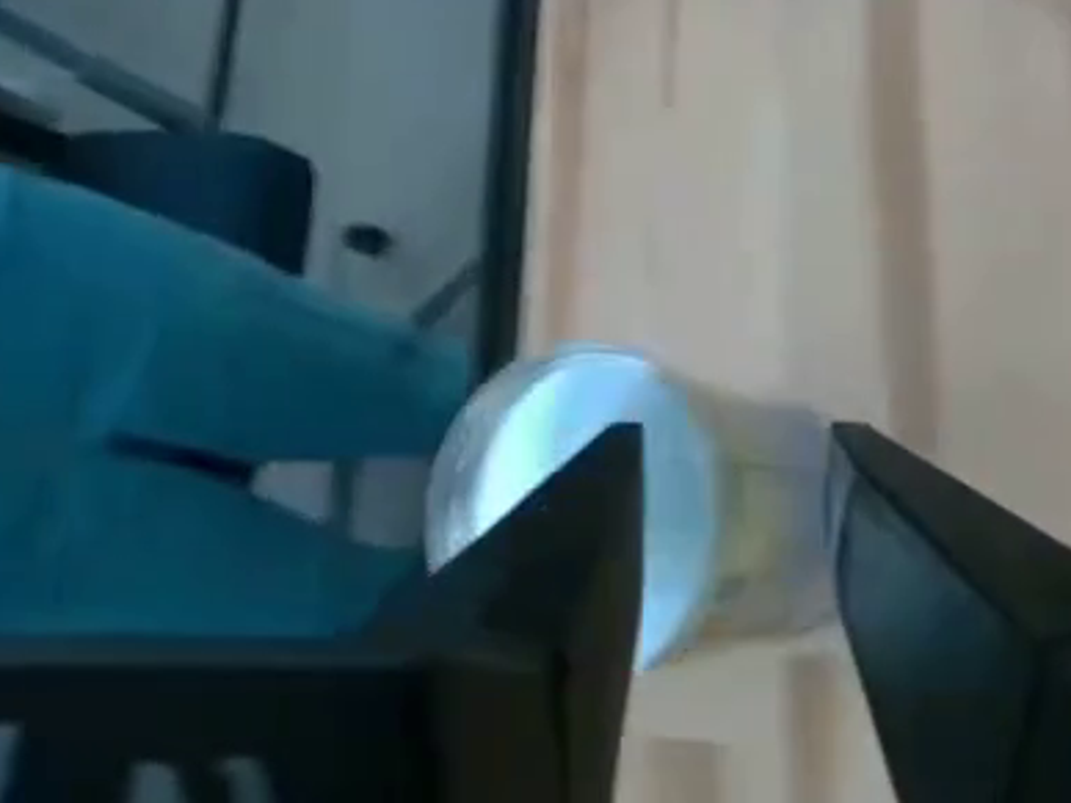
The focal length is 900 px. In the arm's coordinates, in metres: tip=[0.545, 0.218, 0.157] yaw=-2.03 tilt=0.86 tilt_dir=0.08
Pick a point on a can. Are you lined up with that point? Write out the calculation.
Can: at (738, 453)
Going straight down, the gripper lands at: (999, 561)
Offset right in the image ≈ -0.033 m
Offset up in the image ≈ 0.016 m
Image right, in the arm's axes = (cos(yaw), sin(yaw)) = (cos(-2.03), sin(-2.03)) = (-0.443, -0.896)
Image up, in the arm's axes = (-sin(yaw), cos(yaw)) = (0.896, -0.443)
Move = offset right × image right + offset up × image up = -0.033 × (-0.443, -0.896) + 0.016 × (0.896, -0.443) = (0.029, 0.022) m
Target = tip + move = (0.545, 0.218) + (0.029, 0.022) = (0.574, 0.240) m
Length of the move = √(0.029² + 0.022²) = 0.036 m
Lined up (within 0.02 m)? 0.036 ≥ 0.02, so no
